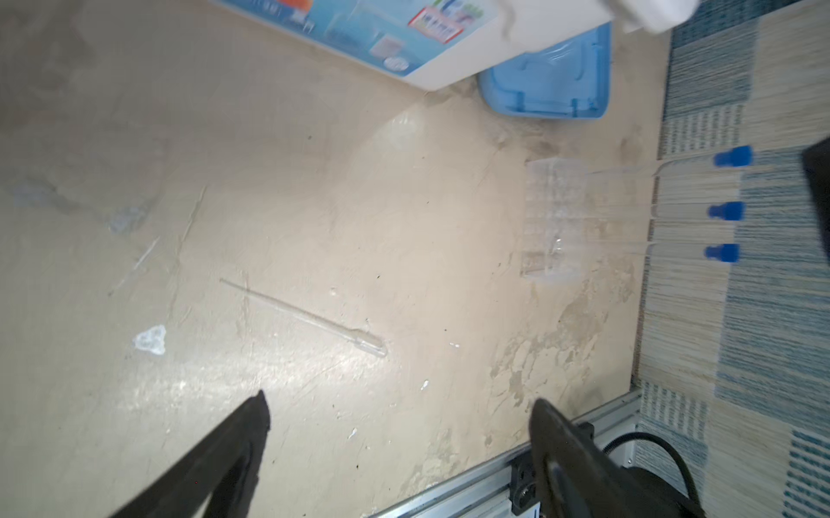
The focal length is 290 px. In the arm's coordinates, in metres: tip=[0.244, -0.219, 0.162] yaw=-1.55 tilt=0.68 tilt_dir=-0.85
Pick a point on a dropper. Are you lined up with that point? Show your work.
Dropper: at (304, 315)
Where the gripper would land if it went straight down: (290, 314)
Offset right in the picture ≈ 0.011 m
Offset up in the picture ≈ -0.002 m
Picture right, in the arm's axes = (cos(yaw), sin(yaw)) = (cos(-1.55), sin(-1.55)) = (0.021, -1.000)
Picture up, in the arm's axes = (-sin(yaw), cos(yaw)) = (1.000, 0.021)
Move = offset right · picture right + offset up · picture up = 0.011 · (0.021, -1.000) + (-0.002) · (1.000, 0.021) = (-0.002, -0.011) m
Goal = tip + move = (0.244, -0.219) + (-0.002, -0.011) = (0.242, -0.230) m
Distance to move = √((-0.002)² + (-0.011)²) = 0.011 m
Lined up (within 0.02 m)? 0.011 < 0.02, so yes
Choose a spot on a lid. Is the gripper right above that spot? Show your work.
Lid: at (552, 75)
Where the gripper would land if it went straight down: (290, 314)
Offset right in the picture ≈ 0.304 m
Offset up in the picture ≈ 0.238 m
Picture right, in the arm's axes = (cos(yaw), sin(yaw)) = (cos(-1.55), sin(-1.55)) = (0.021, -1.000)
Picture up, in the arm's axes = (-sin(yaw), cos(yaw)) = (1.000, 0.021)
Move = offset right · picture right + offset up · picture up = 0.304 · (0.021, -1.000) + 0.238 · (1.000, 0.021) = (0.244, -0.299) m
Goal = tip + move = (0.244, -0.219) + (0.244, -0.299) = (0.488, -0.518) m
Distance to move = √(0.244² + (-0.299)²) = 0.386 m
Lined up (within 0.02 m)? 0.386 ≥ 0.02, so no
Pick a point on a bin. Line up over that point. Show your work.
Bin: at (450, 57)
Where the gripper would land if it went straight down: (290, 314)
Offset right in the picture ≈ 0.089 m
Offset up in the picture ≈ 0.168 m
Picture right, in the arm's axes = (cos(yaw), sin(yaw)) = (cos(-1.55), sin(-1.55)) = (0.021, -1.000)
Picture up, in the arm's axes = (-sin(yaw), cos(yaw)) = (1.000, 0.021)
Move = offset right · picture right + offset up · picture up = 0.089 · (0.021, -1.000) + 0.168 · (1.000, 0.021) = (0.170, -0.085) m
Goal = tip + move = (0.244, -0.219) + (0.170, -0.085) = (0.414, -0.304) m
Distance to move = √(0.170² + (-0.085)²) = 0.190 m
Lined up before moving (within 0.02 m)? 0.190 ≥ 0.02, so no
